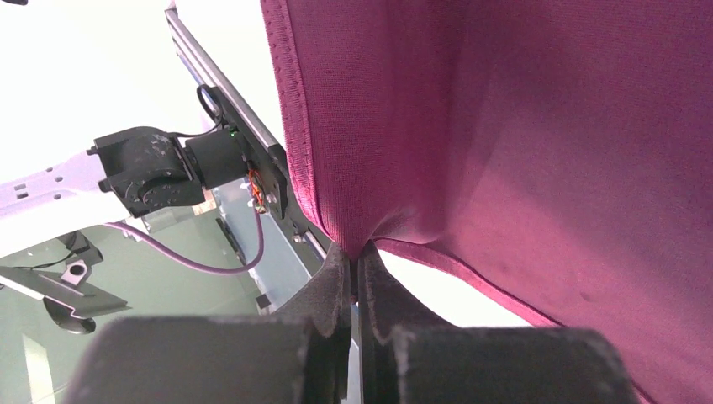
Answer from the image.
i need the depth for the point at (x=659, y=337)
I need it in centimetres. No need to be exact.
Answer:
12 centimetres
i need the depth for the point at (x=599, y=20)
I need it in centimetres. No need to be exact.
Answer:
10 centimetres
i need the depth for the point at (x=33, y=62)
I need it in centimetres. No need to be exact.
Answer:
51 centimetres
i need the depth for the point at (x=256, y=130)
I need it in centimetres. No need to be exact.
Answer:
41 centimetres
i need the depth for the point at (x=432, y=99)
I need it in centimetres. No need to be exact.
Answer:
15 centimetres
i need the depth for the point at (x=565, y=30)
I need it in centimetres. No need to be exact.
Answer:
10 centimetres
